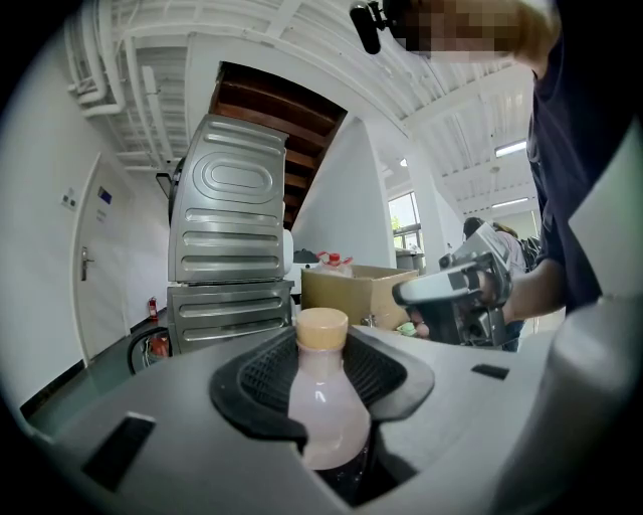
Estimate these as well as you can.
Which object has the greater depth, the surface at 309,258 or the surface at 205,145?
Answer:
The surface at 309,258
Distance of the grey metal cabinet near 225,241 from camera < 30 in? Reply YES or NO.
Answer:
YES
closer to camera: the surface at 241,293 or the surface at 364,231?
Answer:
The surface at 241,293
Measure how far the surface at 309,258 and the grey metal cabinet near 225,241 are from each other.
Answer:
40.4 in
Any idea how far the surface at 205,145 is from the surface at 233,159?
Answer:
6.0 in
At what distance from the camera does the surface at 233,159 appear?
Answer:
22.7 in
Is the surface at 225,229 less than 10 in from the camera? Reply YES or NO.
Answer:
NO
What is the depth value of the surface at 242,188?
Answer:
23.5 in
